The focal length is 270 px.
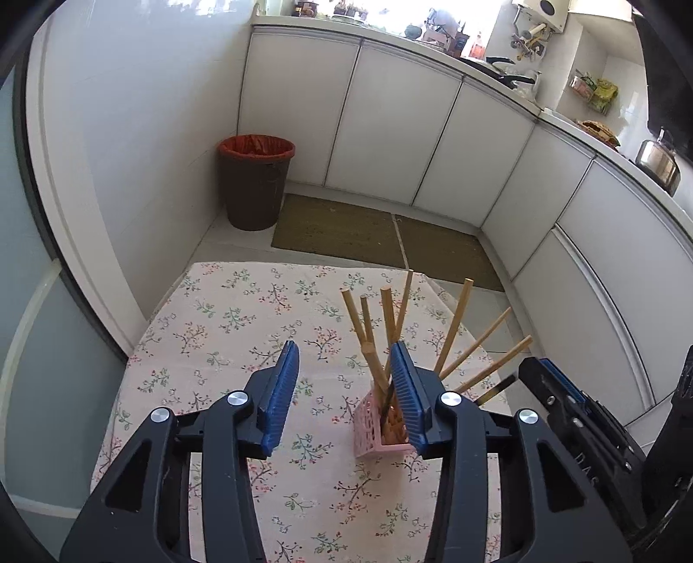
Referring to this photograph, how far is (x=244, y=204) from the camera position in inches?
33.01

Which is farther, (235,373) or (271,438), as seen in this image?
(235,373)

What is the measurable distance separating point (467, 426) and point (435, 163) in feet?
3.745

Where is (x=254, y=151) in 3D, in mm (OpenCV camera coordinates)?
(-345, -493, 876)

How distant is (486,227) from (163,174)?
1337 mm

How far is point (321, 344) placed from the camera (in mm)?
388

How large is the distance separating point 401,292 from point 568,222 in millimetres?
742

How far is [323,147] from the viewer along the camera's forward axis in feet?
3.166

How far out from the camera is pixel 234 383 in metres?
0.313

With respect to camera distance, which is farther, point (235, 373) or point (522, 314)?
point (522, 314)

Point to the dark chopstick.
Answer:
[496,392]

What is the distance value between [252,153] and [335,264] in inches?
20.81

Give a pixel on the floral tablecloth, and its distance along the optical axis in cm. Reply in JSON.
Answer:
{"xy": [225, 329], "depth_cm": 36.3}

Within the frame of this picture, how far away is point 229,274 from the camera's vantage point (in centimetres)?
42.8

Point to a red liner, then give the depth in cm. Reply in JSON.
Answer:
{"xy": [257, 147], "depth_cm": 87.2}

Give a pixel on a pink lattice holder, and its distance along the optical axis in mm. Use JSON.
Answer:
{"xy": [376, 433], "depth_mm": 225}

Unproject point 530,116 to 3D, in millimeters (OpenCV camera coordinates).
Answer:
(800, -721, 778)

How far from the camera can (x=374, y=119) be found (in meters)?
0.877

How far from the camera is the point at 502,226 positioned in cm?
107.1

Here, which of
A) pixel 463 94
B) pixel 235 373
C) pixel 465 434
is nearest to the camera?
pixel 465 434

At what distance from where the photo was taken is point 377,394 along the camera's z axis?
24.1 cm
